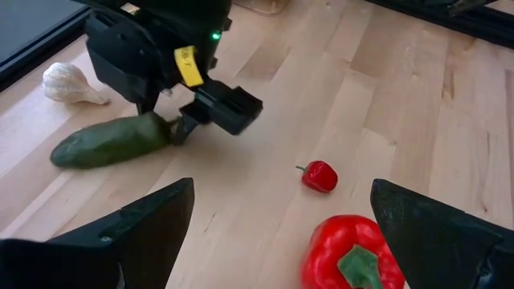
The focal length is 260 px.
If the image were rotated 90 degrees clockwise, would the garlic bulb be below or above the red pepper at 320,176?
Above.
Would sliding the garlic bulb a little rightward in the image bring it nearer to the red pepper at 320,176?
Yes.
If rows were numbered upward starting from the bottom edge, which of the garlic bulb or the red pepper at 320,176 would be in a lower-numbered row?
The red pepper.
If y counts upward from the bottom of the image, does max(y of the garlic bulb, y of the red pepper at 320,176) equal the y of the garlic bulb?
Yes.
